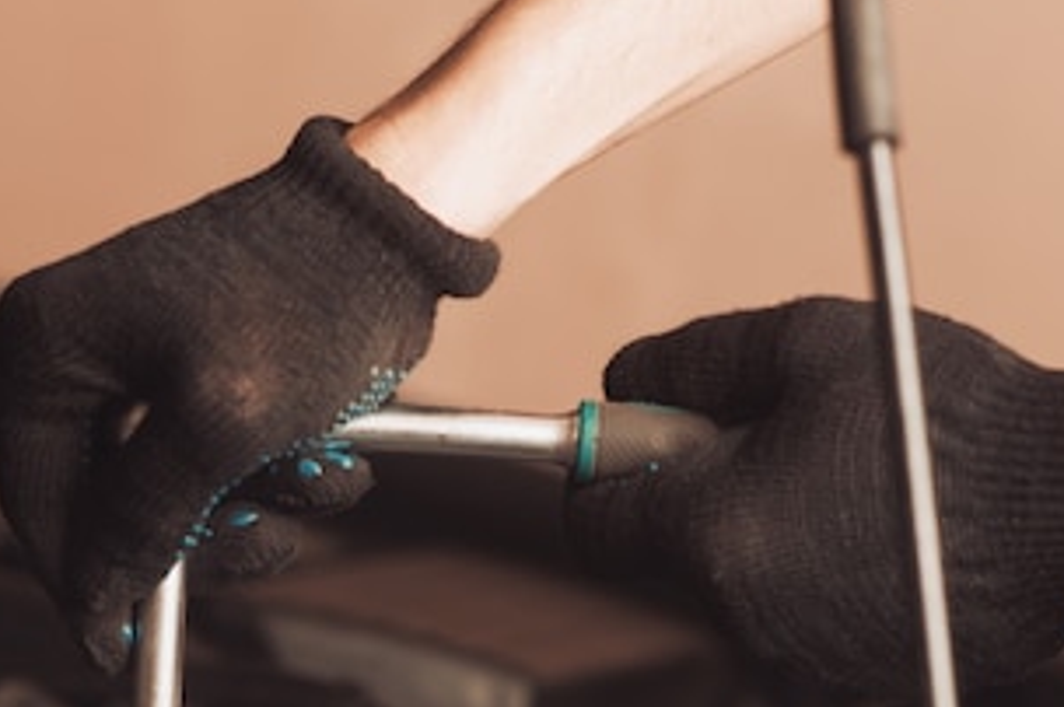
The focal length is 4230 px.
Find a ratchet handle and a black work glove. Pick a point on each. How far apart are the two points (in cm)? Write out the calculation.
Ratchet handle: pixel (544, 435), depth ≈ 132.9 cm
Black work glove: pixel (848, 495), depth ≈ 133.9 cm
Gap in the image plane ≈ 9.9 cm
Depth gap = 133.9 - 132.9 = 1.0 cm
Distance = √(gap in the image plane² + depth gap²) = √(9.9² + 1.0²) = 10.0 cm
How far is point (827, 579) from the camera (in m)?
1.349
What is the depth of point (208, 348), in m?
1.274
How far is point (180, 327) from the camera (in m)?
1.283
